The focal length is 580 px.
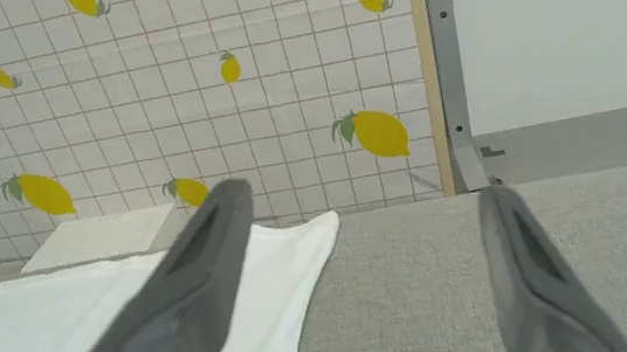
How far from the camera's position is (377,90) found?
0.874 meters

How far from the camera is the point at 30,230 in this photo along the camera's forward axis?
1078 mm

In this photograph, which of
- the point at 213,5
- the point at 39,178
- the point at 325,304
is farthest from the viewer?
the point at 39,178

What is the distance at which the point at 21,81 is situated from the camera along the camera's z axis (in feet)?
3.048

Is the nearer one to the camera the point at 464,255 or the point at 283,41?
the point at 464,255

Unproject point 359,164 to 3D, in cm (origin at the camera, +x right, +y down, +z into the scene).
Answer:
(7.8, -2.0, 94.0)

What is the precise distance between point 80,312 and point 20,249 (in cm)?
80.7

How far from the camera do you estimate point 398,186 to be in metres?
0.949

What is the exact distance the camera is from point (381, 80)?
86.4 cm

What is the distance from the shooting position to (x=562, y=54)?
100.7cm

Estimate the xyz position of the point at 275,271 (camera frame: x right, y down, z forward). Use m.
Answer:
(-0.024, 0.062, 0.384)

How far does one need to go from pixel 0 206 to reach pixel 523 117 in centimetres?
97.1

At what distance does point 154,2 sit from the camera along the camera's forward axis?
0.845 meters

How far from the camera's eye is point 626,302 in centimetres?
28.6

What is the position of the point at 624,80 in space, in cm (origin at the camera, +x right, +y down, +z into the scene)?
(57.2, -17.6, 101.8)

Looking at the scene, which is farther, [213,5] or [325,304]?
[213,5]

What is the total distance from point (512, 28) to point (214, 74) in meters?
0.526

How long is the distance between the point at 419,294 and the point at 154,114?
0.701 meters

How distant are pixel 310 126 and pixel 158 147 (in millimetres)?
257

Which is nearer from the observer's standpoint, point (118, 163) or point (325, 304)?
point (325, 304)

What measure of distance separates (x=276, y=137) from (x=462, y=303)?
0.648 meters

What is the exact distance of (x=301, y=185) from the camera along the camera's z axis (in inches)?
38.25

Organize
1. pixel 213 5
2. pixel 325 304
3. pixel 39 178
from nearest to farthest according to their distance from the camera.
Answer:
1. pixel 325 304
2. pixel 213 5
3. pixel 39 178
